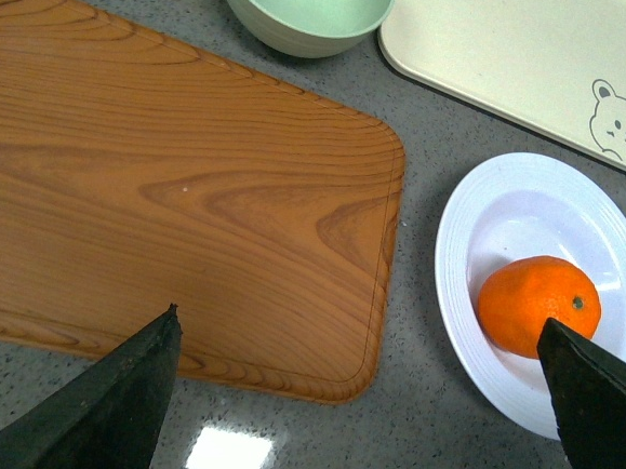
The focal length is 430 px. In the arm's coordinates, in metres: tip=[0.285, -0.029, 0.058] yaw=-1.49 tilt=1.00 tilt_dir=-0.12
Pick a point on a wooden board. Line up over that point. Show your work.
Wooden board: at (150, 173)
Going straight down, the gripper lands at: (237, 403)
Error right in the picture ~ -0.072 m
Error up in the picture ~ 0.130 m
Picture right, in the arm's axes = (cos(yaw), sin(yaw)) = (cos(-1.49), sin(-1.49)) = (0.081, -0.997)
Picture up, in the arm's axes = (-sin(yaw), cos(yaw)) = (0.997, 0.081)
Move = error right * picture right + error up * picture up = -0.072 * (0.081, -0.997) + 0.130 * (0.997, 0.081) = (0.124, 0.082) m
New position = tip + move = (0.285, -0.029) + (0.124, 0.082) = (0.409, 0.053) m
Distance to move = sqrt(0.124**2 + 0.082**2) = 0.149 m
Lined up to begin with (within 0.02 m)? 0.149 >= 0.02, so no
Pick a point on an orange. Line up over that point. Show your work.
Orange: at (530, 290)
Going straight down, the gripper lands at: (237, 403)
Error right in the picture ~ 0.177 m
Error up in the picture ~ 0.074 m
Picture right, in the arm's axes = (cos(yaw), sin(yaw)) = (cos(-1.49), sin(-1.49)) = (0.081, -0.997)
Picture up, in the arm's axes = (-sin(yaw), cos(yaw)) = (0.997, 0.081)
Move = error right * picture right + error up * picture up = 0.177 * (0.081, -0.997) + 0.074 * (0.997, 0.081) = (0.088, -0.170) m
New position = tip + move = (0.285, -0.029) + (0.088, -0.170) = (0.373, -0.199) m
Distance to move = sqrt(0.088**2 + (-0.170)**2) = 0.191 m
Lined up to begin with (within 0.02 m)? 0.191 >= 0.02, so no
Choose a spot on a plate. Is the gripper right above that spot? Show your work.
Plate: at (523, 205)
Going straight down, the gripper lands at: (237, 403)
Error right in the picture ~ 0.218 m
Error up in the picture ~ 0.165 m
Picture right, in the arm's axes = (cos(yaw), sin(yaw)) = (cos(-1.49), sin(-1.49)) = (0.081, -0.997)
Picture up, in the arm's axes = (-sin(yaw), cos(yaw)) = (0.997, 0.081)
Move = error right * picture right + error up * picture up = 0.218 * (0.081, -0.997) + 0.165 * (0.997, 0.081) = (0.182, -0.204) m
New position = tip + move = (0.285, -0.029) + (0.182, -0.204) = (0.467, -0.233) m
Distance to move = sqrt(0.182**2 + (-0.204)**2) = 0.273 m
Lined up (within 0.02 m)? 0.273 >= 0.02, so no
